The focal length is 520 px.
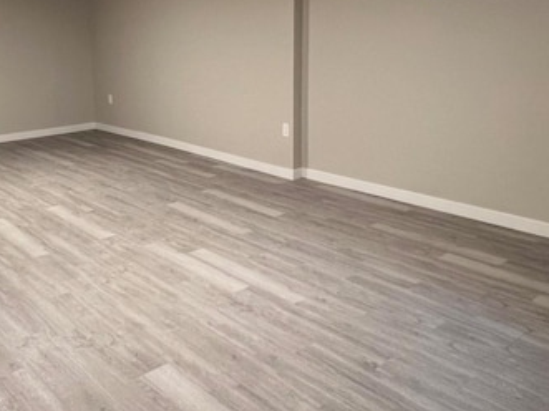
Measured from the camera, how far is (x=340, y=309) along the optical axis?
108 inches

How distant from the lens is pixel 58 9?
21.6 ft

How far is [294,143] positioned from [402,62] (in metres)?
1.26

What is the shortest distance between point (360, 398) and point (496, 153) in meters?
2.33

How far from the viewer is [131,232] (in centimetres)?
365

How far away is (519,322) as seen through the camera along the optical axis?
2660 millimetres

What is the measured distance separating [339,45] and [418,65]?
2.45 feet

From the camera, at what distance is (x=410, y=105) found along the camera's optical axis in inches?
162

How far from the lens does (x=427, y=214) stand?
4.09m

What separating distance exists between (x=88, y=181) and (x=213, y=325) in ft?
9.29

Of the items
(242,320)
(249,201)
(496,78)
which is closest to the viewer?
(242,320)

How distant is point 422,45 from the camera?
3913 millimetres

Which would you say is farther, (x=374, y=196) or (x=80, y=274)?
(x=374, y=196)

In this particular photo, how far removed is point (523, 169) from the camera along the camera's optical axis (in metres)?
3.67

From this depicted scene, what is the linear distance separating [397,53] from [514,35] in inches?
33.7

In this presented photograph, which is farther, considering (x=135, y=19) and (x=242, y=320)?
(x=135, y=19)

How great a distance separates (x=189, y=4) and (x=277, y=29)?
133 centimetres

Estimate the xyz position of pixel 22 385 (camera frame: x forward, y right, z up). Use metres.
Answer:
(2.10, -1.01, -0.71)

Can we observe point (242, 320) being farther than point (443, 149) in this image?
No

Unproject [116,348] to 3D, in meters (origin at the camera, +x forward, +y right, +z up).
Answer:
(2.35, -0.71, -0.63)

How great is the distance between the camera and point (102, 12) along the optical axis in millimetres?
6639

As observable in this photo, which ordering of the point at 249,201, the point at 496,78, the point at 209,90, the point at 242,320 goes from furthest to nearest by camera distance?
the point at 209,90 > the point at 249,201 > the point at 496,78 > the point at 242,320

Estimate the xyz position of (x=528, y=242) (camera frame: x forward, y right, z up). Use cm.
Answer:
(359, 163, -22)
